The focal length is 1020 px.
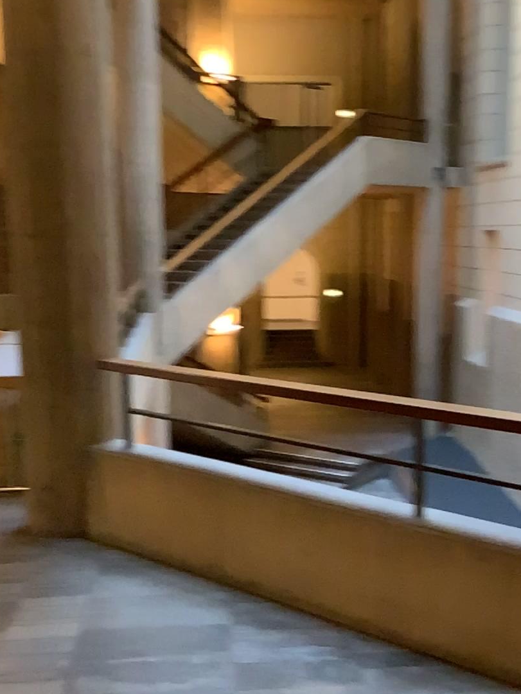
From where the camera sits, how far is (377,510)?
3.85 meters

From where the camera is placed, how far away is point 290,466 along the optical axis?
448cm

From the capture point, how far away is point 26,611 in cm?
419

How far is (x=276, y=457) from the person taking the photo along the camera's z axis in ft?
15.1

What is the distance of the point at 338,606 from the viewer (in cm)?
400

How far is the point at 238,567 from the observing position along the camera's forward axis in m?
4.39

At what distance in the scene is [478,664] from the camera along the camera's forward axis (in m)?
3.57
